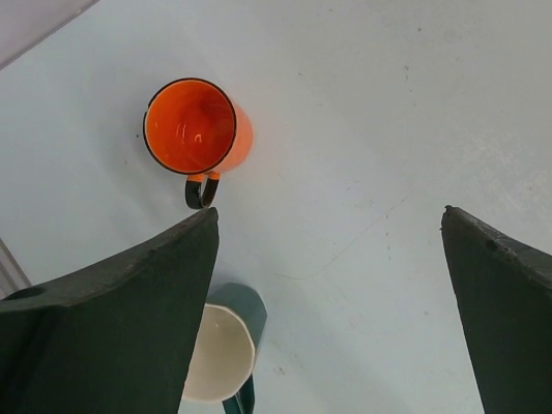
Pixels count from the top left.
Which of the gripper's sides, left or right, faces the dark green mug at [226, 373] from the wrist camera's view? Left
Which of the orange mug at [199, 135] or the dark green mug at [226, 373] sits with a smaller gap to the image's upper border? The orange mug
I want to add a text label beside the orange mug at [199, 135] on its side facing the gripper. Should it go to the right or left of the orange mug at [199, 135]? Right
